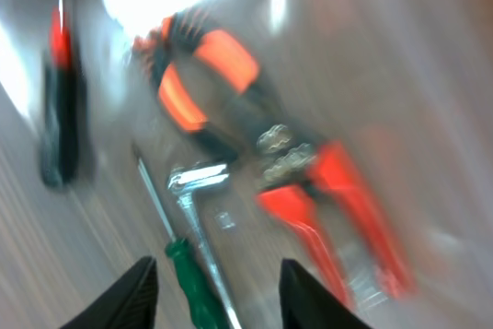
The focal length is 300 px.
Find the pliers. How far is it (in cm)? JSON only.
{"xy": [308, 167], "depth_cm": 15.9}
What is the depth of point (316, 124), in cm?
18.0
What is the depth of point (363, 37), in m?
0.174
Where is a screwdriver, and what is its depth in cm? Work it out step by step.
Pixel: (59, 150)
Opposite edges: (57, 187), (65, 17)
Span in pixels = √((65 - 57)² + (187 - 17)²) = 170 px
Actual span ≈ 10.5 cm
Depth = focal length × actual span / span in pixels = 300 × 10.5 / 170 = 18.5 cm
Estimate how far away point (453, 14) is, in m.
0.170
